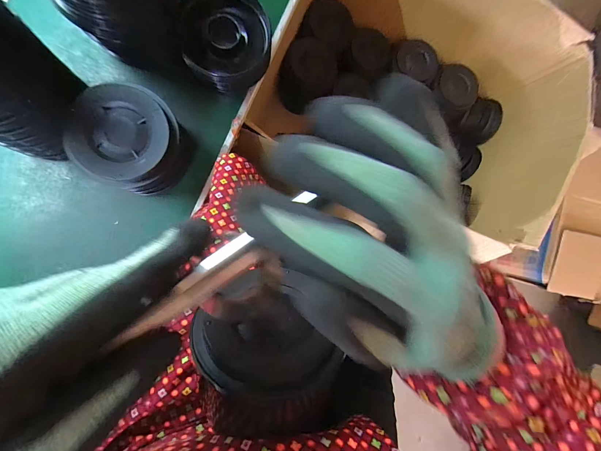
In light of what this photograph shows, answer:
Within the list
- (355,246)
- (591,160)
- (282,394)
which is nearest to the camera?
(355,246)

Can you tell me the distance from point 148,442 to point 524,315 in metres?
0.359

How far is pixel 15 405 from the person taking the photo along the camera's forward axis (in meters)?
0.088

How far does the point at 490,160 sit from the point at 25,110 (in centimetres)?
96.5

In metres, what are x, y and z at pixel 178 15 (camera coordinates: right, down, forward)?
(-0.158, -0.270, 0.353)

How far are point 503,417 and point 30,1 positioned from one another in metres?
0.685

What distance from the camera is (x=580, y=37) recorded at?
56.3cm

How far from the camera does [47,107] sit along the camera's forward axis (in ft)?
0.959

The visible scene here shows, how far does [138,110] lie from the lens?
12.79 inches

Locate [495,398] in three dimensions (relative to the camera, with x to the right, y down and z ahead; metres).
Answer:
(0.118, 0.105, 0.166)

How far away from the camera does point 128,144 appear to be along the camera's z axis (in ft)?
1.066

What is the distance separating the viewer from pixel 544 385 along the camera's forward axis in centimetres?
17.4

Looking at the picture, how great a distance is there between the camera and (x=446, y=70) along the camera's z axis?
2.387ft

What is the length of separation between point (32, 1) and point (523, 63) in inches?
37.90

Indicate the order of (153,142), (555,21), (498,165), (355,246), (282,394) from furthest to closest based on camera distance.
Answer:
(498,165) > (555,21) > (153,142) > (282,394) > (355,246)

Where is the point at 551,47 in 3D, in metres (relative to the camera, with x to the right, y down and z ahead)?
(0.556, -0.394, 0.608)

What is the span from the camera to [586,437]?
0.634ft

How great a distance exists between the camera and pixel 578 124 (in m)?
0.566

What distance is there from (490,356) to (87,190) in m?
0.487

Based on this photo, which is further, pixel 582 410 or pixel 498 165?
pixel 498 165

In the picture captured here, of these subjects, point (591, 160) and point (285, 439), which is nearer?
point (285, 439)

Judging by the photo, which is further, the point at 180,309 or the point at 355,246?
the point at 180,309

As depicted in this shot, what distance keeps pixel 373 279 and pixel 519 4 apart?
863mm
